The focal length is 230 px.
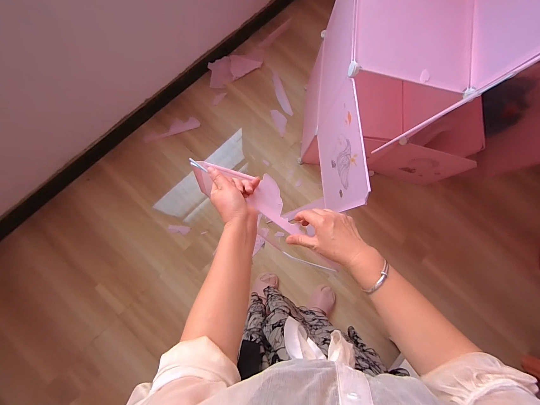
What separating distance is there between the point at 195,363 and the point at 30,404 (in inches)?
55.39

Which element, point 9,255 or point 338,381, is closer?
point 338,381

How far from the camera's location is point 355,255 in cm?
33.1

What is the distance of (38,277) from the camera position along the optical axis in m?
1.07

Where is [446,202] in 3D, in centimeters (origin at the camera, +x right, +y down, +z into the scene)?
(98.5, -0.3, 131.0)

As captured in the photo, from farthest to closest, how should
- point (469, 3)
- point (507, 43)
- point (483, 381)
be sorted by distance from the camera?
point (469, 3) → point (507, 43) → point (483, 381)

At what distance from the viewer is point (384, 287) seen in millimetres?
314

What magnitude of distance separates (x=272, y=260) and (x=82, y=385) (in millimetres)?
984

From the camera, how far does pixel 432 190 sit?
133.4 cm

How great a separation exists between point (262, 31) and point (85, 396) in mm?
2109

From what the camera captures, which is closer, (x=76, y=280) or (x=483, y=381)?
(x=483, y=381)

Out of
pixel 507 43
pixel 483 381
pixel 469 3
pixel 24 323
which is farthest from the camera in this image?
pixel 24 323

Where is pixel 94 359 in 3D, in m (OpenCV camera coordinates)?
(-0.792, 0.711, 1.058)

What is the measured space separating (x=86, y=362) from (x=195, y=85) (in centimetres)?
147.3

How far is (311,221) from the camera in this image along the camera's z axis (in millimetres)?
371

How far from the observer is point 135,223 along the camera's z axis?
1144 mm

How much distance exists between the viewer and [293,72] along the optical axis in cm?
143.1

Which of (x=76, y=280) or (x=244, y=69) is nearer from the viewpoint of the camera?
(x=76, y=280)

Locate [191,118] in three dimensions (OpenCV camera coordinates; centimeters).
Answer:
(-44.0, -47.0, 130.9)

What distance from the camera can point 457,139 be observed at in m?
1.13

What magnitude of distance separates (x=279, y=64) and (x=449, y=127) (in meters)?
1.00

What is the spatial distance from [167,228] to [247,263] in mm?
947

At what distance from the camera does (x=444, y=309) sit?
125.9 centimetres
